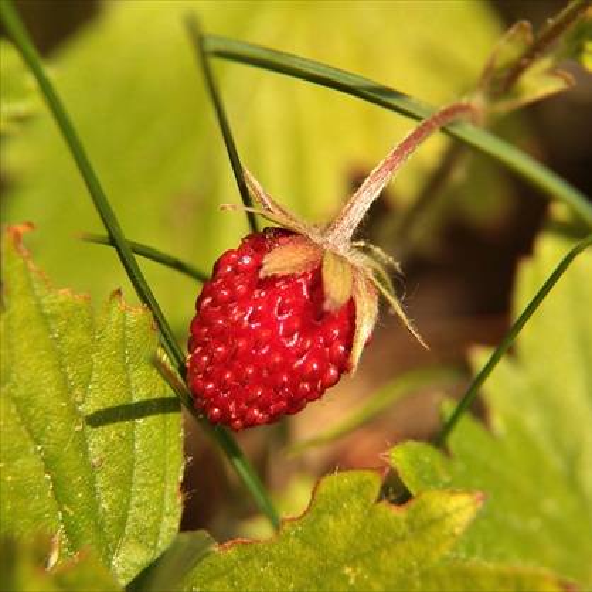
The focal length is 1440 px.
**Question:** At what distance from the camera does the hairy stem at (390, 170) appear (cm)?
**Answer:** The depth of the hairy stem at (390, 170) is 9.3 cm.

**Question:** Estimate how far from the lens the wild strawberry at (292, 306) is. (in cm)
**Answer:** The z-distance from the camera to the wild strawberry at (292, 306) is 8.7 cm.

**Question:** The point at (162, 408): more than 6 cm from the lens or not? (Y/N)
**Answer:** Y.

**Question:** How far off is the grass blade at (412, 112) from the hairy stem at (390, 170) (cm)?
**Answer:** Between the hairy stem at (390, 170) and the grass blade at (412, 112), the distance is 1.0 cm.

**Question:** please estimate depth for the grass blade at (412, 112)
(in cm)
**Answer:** From the look of it, the grass blade at (412, 112) is 10.2 cm from the camera.

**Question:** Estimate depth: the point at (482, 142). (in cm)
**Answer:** In this image, the depth of the point at (482, 142) is roughly 10.8 cm.

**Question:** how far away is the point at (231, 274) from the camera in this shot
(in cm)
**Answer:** Measured from the camera, the point at (231, 274) is 8.7 cm away.

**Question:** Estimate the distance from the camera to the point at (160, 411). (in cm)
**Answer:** In this image, the depth of the point at (160, 411) is roughly 8.8 cm.

